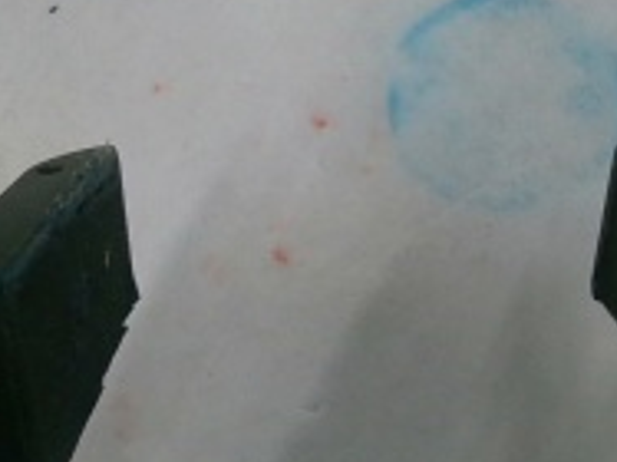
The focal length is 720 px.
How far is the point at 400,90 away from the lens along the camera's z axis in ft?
0.475

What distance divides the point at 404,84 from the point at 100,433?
3.59 inches

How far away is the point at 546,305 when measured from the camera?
12.1cm

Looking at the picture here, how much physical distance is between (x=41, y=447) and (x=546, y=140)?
99 mm

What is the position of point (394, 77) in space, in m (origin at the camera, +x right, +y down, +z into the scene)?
(0.018, -0.031, 0.146)

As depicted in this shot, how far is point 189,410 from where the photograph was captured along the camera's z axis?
134 mm

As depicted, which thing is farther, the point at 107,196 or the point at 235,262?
the point at 235,262

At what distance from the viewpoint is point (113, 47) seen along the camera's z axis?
0.174 meters

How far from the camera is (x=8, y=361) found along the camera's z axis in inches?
2.99

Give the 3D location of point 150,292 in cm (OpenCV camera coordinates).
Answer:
(-3.2, 1.2, 14.6)

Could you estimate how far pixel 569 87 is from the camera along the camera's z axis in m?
0.134

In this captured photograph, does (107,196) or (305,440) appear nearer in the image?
(107,196)

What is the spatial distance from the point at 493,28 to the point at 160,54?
76 millimetres

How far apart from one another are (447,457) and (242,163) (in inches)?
2.81

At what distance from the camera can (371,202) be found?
138 mm

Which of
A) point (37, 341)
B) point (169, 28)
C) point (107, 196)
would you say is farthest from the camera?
point (169, 28)

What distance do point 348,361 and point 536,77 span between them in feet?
0.212

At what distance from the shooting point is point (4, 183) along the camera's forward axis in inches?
6.65

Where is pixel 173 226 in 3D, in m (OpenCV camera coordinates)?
(-0.028, -0.001, 0.150)

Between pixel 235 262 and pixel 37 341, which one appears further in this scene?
pixel 235 262

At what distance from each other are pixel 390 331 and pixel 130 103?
0.082m

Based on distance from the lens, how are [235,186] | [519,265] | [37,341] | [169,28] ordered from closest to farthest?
[37,341] < [519,265] < [235,186] < [169,28]

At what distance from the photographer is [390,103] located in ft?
0.473
